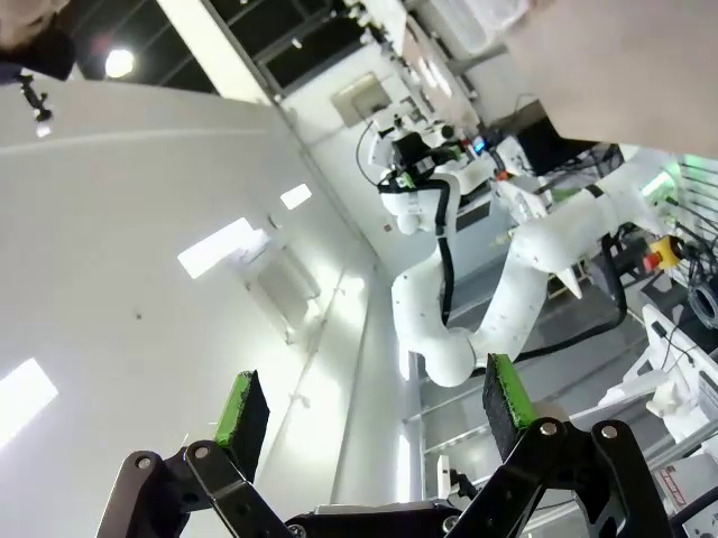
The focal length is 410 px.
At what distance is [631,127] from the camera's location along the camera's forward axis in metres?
0.534

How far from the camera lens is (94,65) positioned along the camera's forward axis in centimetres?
344.6

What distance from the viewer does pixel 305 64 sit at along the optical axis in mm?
4231

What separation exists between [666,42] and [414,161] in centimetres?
53.9

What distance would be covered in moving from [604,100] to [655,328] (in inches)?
22.26

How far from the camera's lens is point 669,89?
37.6cm

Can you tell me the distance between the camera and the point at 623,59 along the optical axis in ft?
1.442

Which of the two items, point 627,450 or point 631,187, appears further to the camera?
point 631,187

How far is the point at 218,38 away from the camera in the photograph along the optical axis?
3.811 meters

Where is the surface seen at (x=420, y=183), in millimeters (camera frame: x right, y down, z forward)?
(112, -188, 801)

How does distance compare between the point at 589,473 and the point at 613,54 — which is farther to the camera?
the point at 613,54

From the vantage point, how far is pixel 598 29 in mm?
450

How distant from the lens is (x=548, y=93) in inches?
31.66

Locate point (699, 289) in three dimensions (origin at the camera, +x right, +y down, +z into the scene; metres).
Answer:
(0.690, 0.027, 0.637)

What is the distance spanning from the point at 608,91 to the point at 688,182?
9.87 inches

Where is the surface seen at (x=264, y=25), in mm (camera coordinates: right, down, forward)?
(-1161, -2915, 3999)

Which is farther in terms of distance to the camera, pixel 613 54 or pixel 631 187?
pixel 631 187

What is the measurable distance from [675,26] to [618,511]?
19.43 inches

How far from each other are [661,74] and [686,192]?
0.357m

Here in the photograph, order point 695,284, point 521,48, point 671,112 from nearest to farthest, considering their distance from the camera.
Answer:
point 671,112
point 695,284
point 521,48

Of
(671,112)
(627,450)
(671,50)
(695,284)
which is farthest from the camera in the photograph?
(695,284)

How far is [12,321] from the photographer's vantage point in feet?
3.549

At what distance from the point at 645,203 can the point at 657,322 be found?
0.321 meters
